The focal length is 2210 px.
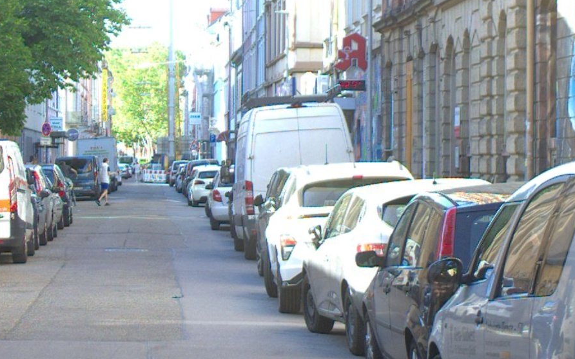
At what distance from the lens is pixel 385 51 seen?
54.6m

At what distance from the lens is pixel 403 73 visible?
51242 millimetres

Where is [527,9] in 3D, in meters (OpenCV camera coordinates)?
(3.58, -2.51, 33.27)

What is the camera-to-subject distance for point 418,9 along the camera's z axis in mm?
48921

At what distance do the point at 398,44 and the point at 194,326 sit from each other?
105ft

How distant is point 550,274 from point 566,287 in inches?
41.1

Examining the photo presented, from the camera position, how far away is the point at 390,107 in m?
52.3

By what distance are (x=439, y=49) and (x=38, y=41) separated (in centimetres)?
3163

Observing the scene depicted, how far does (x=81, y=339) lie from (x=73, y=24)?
2271 inches

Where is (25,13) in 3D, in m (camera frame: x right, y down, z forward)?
(-7.91, -5.01, 66.50)

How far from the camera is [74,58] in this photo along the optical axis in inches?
3013

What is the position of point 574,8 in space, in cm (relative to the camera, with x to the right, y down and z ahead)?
(410, -242, 3183)

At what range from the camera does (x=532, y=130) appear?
32494 mm

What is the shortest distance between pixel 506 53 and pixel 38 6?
33.8m

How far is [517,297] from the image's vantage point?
424 inches

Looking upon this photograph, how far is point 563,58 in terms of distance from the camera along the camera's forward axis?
105 ft

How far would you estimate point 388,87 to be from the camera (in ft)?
172

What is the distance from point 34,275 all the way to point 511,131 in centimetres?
808
